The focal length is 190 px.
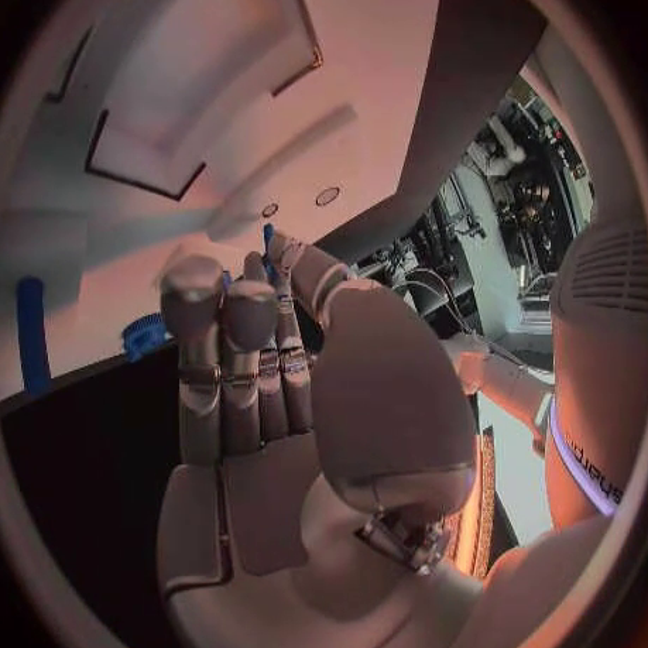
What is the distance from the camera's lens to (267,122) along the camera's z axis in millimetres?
62

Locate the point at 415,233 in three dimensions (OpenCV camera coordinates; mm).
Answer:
(321, -251, 591)

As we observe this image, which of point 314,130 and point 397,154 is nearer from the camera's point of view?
point 314,130

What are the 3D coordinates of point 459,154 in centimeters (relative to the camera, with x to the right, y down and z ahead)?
(18.3, -18.1, 17.7)

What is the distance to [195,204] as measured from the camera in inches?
3.22

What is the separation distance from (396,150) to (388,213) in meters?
0.18

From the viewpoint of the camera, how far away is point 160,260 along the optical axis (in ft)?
0.32

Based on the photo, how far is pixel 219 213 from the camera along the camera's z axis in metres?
0.10

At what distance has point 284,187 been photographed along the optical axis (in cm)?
11.2

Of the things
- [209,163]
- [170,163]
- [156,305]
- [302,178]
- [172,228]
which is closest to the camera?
[170,163]

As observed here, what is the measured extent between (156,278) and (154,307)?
0.05 meters

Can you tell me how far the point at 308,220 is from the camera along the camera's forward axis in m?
0.18

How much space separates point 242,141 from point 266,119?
0.52 inches

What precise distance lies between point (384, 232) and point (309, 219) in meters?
0.30

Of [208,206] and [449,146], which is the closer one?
[208,206]

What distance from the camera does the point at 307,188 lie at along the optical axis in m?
0.13

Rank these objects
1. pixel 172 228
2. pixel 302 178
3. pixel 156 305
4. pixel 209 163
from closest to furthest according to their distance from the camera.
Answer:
1. pixel 209 163
2. pixel 172 228
3. pixel 302 178
4. pixel 156 305

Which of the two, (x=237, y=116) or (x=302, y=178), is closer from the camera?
(x=237, y=116)

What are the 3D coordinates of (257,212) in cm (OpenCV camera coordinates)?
(-4.8, -6.4, 12.3)

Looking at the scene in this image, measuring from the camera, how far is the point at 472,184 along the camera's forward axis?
1.79 m

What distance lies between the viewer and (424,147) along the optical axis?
0.465 feet

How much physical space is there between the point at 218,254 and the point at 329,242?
18.8 centimetres
